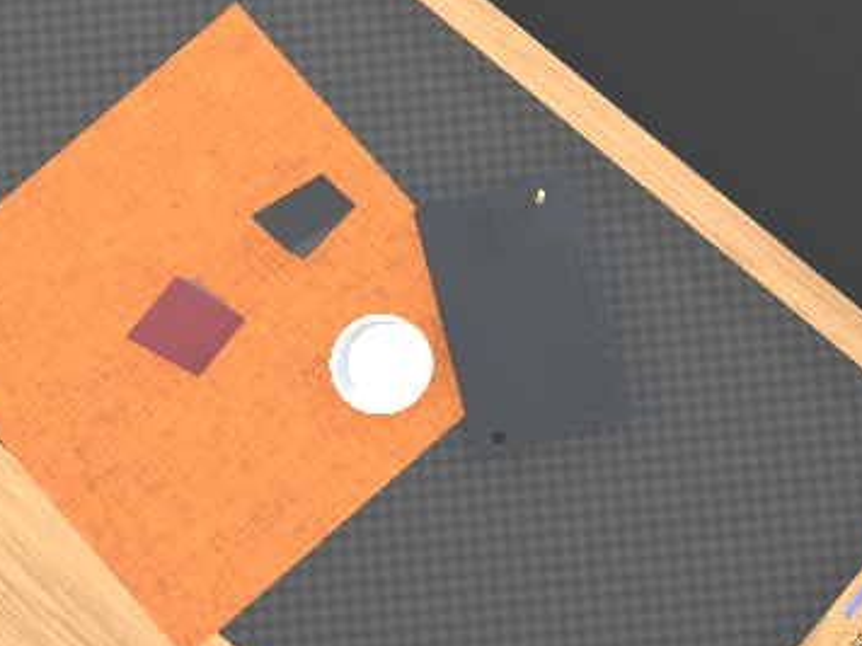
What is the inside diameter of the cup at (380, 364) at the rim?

3 inches

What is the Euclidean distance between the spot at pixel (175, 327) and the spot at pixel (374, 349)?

6 inches

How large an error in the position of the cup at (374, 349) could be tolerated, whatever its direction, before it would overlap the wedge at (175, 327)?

3 inches

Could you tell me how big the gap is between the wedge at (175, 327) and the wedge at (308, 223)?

3 inches

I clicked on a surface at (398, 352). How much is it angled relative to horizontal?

0°

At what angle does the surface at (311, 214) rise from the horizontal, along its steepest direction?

51°

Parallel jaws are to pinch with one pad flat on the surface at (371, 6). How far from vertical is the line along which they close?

0°

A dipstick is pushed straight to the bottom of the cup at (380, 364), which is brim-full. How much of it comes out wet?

2 inches

